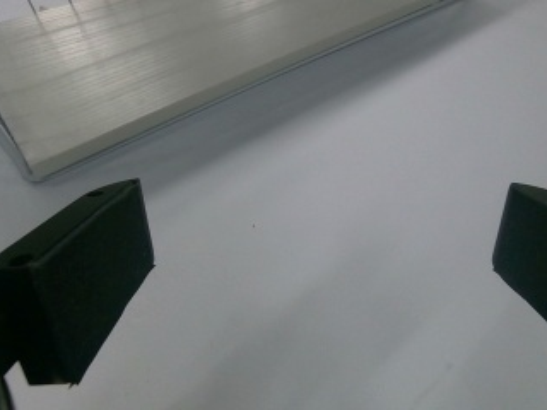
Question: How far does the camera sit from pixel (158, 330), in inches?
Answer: Around 6.1in.

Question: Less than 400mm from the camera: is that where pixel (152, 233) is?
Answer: yes

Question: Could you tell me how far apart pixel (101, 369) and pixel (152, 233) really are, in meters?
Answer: roughly 0.063m

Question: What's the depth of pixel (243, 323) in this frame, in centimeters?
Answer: It's about 15.6cm away.

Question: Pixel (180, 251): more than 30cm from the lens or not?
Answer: no

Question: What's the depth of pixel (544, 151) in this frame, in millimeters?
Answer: About 218mm.

